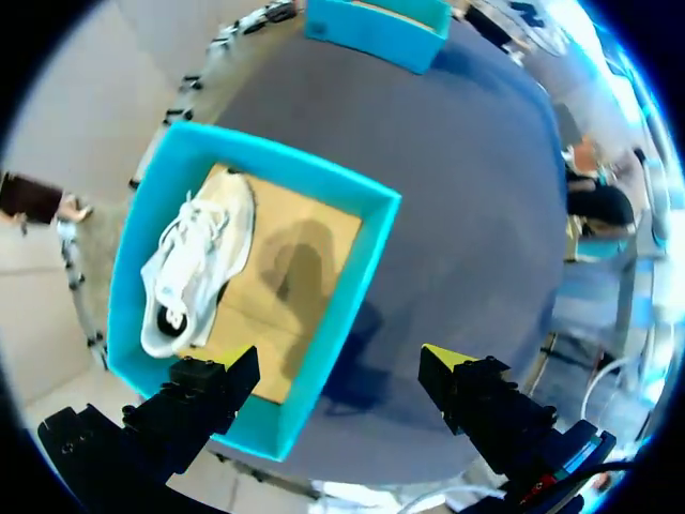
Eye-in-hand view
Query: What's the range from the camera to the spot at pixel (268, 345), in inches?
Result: roughly 13.4 inches
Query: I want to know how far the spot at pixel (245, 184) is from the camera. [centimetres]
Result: roughly 28.8 centimetres
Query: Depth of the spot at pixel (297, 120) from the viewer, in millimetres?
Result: roughly 349 millimetres
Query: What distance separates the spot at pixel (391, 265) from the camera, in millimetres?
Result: roughly 371 millimetres
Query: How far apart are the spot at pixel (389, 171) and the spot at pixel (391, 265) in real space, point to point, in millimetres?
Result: roughly 164 millimetres
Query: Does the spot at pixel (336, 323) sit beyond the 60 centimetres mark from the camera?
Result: no
